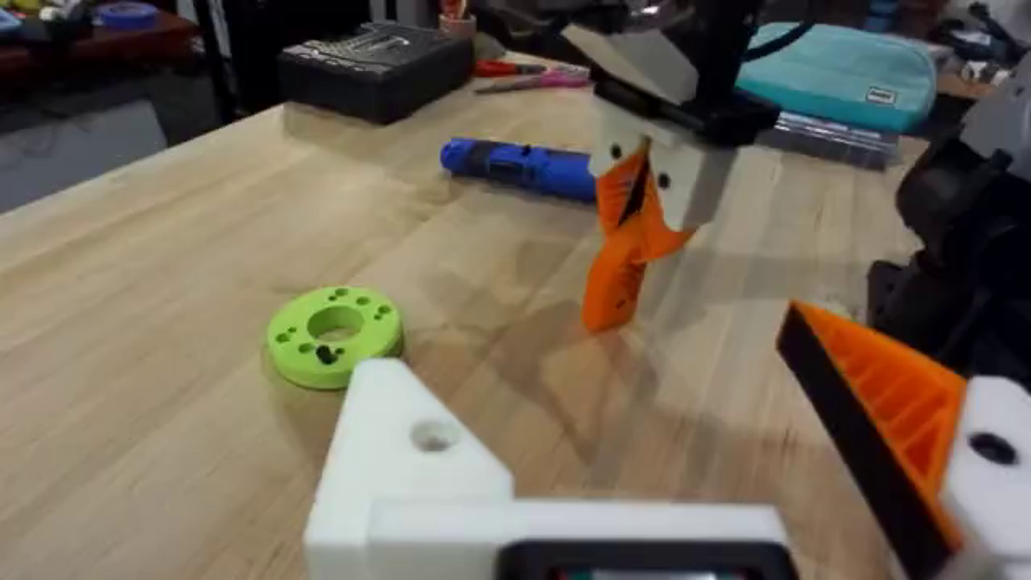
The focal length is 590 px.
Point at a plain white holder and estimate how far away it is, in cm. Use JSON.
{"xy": [409, 468], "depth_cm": 9.6}
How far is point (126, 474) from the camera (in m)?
0.322
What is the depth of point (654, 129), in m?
0.349
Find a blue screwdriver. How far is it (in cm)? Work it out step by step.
Pixel: (519, 165)
Opposite edges: (515, 185), (522, 145)
Span in the image = sqrt((522 - 515)^2 + (185 - 145)^2) = 41 px
Physical span: about 4.1 cm
Depth = focal length * physical span / span in the image = 590 * 4.1 / 41 = 59.0 cm
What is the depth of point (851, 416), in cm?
13.9
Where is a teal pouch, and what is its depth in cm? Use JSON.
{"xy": [838, 73], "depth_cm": 72.3}
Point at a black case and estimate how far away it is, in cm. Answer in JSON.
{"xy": [374, 68], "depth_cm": 70.4}
